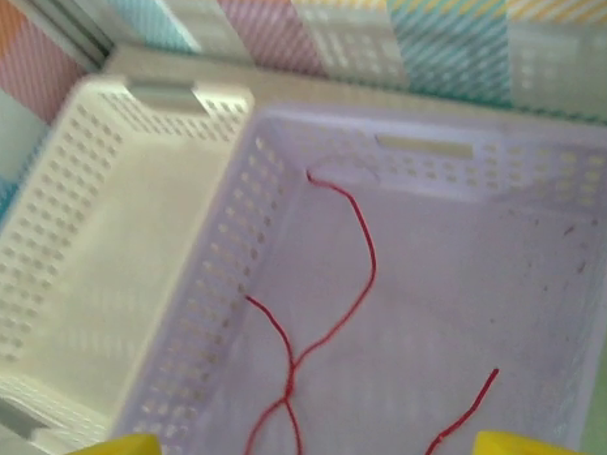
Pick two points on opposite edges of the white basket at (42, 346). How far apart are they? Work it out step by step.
Actual size ≈ 29.4 cm
Edge pixels: (5, 423), (167, 83)
Size in the image = sqrt((167 - 5)^2 + (423 - 83)^2) = 377 px
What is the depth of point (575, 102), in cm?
37.6
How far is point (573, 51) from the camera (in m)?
0.34
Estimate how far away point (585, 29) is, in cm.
31.6
